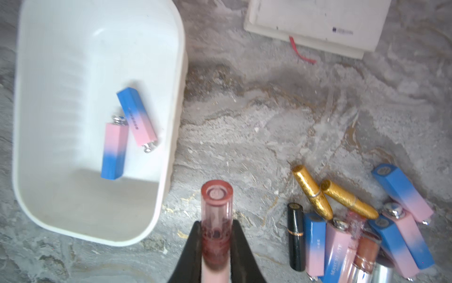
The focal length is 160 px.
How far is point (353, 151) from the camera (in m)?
0.209
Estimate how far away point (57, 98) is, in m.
0.185
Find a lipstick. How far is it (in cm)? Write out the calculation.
Pixel: (316, 197)
Edges: (296, 166), (330, 219)
Size in the image = √((330 − 296)² + (219 − 166)²) = 63 px
True size ≈ 7.7 cm
Depth = focal length × true size / size in the image = 160 × 7.7 / 63 = 19.6 cm
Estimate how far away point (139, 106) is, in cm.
20.2
